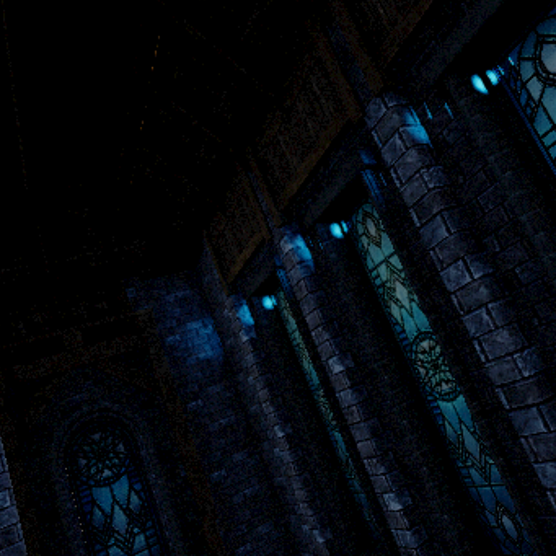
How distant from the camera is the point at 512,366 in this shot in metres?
4.65

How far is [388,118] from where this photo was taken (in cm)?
532

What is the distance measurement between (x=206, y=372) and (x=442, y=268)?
7.43 m

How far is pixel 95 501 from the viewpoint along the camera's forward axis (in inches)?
402

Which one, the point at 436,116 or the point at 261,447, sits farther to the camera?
the point at 261,447

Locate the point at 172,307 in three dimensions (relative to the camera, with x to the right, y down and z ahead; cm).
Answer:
(-235, 65, 1179)

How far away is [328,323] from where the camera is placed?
24.7ft

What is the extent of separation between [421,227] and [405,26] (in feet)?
6.26

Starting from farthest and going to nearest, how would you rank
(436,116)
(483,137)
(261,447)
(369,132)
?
(261,447) > (369,132) > (436,116) > (483,137)

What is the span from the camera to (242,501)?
10739 mm

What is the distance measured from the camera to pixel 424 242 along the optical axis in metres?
5.28

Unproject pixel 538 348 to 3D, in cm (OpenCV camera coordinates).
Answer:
(238, 63, 468)

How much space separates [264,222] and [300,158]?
4.92 ft

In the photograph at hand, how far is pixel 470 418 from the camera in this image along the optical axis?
6006mm

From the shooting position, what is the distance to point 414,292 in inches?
229

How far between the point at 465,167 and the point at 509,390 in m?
2.13

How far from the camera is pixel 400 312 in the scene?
6690 mm

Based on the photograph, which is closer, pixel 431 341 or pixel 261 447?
pixel 431 341

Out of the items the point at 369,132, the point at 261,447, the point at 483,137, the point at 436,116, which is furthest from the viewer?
the point at 261,447

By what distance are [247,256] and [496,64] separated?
18.0ft

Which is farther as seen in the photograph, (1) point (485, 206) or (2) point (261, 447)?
(2) point (261, 447)

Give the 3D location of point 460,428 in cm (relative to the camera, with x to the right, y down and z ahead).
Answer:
(220, 179, 619)

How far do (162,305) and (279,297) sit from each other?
331cm
